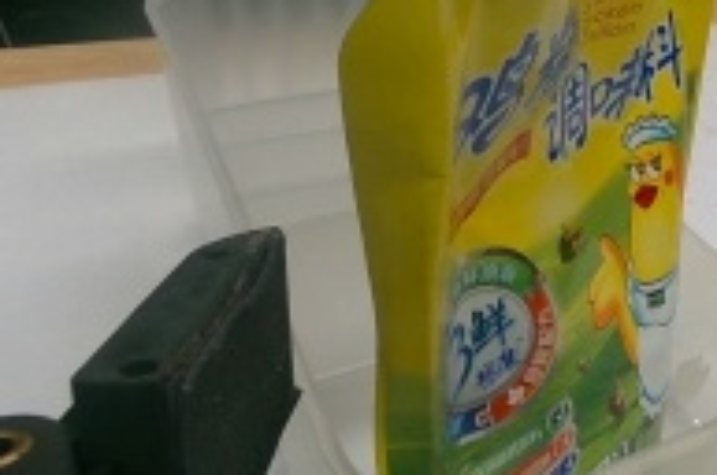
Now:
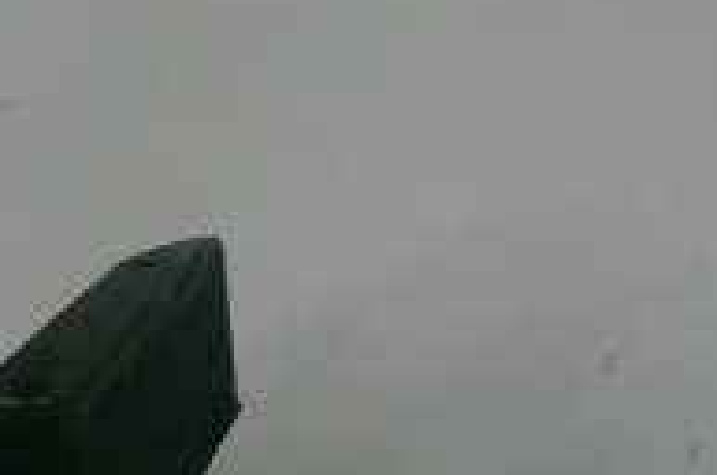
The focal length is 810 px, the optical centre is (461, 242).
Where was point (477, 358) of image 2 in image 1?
out of view
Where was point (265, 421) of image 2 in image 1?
out of view
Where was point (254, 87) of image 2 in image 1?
out of view
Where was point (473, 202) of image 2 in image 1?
out of view
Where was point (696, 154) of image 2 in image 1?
out of view
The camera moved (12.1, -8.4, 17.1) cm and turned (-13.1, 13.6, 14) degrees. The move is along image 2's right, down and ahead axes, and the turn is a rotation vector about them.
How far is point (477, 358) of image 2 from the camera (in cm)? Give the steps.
Same point in image 1: out of view, so can't triangulate
Depth ≈ 15.6 cm
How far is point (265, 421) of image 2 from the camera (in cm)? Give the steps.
Same point in image 1: out of view, so can't triangulate
Depth ≈ 14.4 cm
